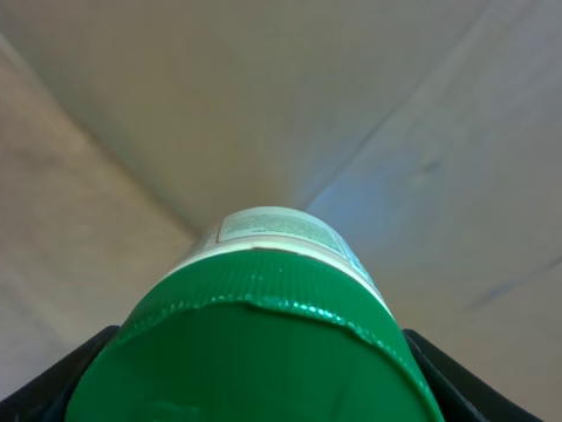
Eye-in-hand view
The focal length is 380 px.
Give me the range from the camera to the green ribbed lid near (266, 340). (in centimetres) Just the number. 6.0
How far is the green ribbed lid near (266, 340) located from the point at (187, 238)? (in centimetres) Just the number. 36.3
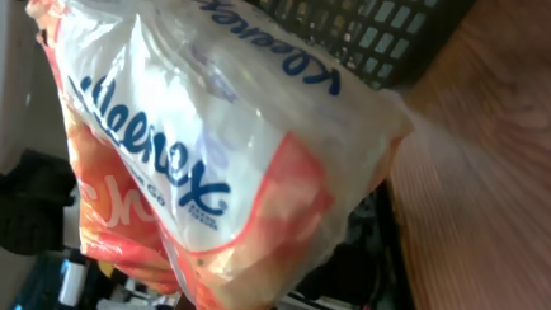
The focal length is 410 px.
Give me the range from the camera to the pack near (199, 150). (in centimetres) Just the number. 6.6
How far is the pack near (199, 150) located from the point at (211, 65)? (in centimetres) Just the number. 1.5
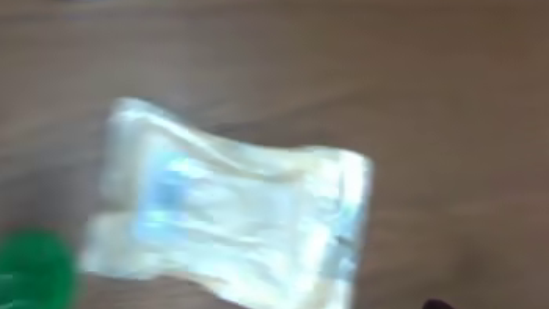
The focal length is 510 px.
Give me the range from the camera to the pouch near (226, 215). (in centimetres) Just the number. 44.6
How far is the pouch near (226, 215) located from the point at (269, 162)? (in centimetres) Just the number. 6.4
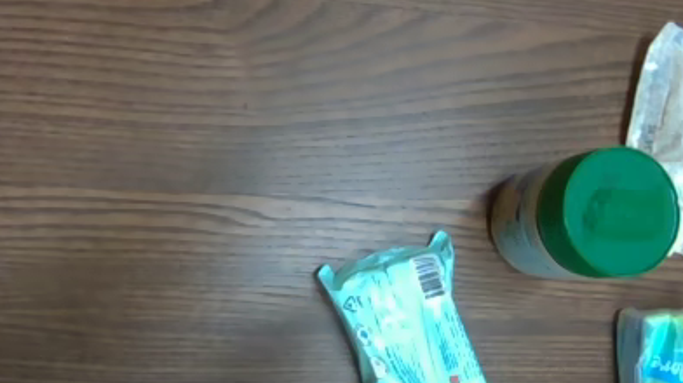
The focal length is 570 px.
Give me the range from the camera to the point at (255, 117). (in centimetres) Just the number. 33.6
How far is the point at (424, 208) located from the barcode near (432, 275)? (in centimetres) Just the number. 4.8
